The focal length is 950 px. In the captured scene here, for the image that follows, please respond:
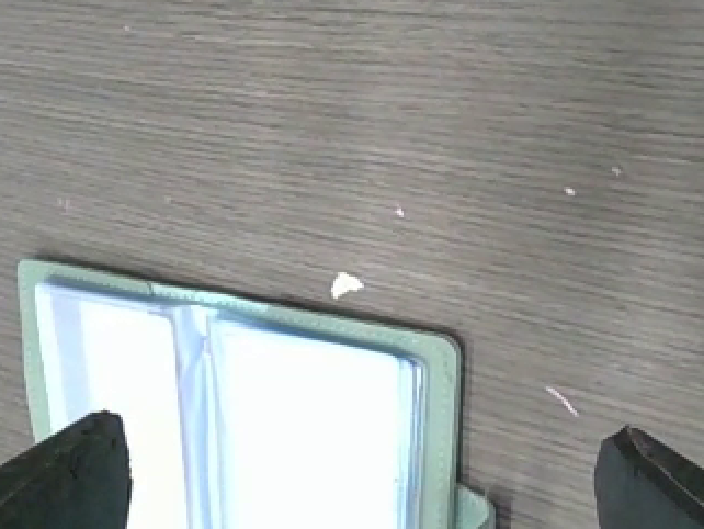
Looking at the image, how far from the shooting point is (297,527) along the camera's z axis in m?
0.273

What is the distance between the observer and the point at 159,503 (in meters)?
0.303

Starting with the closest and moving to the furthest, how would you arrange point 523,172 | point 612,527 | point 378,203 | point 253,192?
point 612,527 < point 523,172 < point 378,203 < point 253,192

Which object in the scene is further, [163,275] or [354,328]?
[163,275]

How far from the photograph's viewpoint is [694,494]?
4.17 inches

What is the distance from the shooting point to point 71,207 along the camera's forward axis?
0.306 meters

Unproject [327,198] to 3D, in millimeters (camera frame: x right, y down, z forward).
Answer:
(-6, -17, 252)

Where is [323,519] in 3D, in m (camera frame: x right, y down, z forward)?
(-0.008, 0.073, 0.267)

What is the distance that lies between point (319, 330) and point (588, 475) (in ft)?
0.268

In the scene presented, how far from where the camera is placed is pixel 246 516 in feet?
0.929

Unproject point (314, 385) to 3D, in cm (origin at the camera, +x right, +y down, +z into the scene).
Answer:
(-1.0, 3.3, 25.8)

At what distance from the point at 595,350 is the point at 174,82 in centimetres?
13.8

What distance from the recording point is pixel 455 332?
241 mm

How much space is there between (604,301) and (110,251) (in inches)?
6.26

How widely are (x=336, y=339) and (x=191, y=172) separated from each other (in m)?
0.065

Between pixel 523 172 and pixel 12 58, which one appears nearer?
pixel 523 172

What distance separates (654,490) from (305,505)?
16.8 cm

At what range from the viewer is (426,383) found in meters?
0.243

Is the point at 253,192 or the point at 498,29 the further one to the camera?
the point at 253,192

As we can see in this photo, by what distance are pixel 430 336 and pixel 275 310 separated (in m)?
0.049

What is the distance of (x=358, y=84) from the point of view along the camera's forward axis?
24.0 cm

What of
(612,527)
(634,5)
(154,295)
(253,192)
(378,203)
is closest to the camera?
(612,527)

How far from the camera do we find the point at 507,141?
0.729 feet
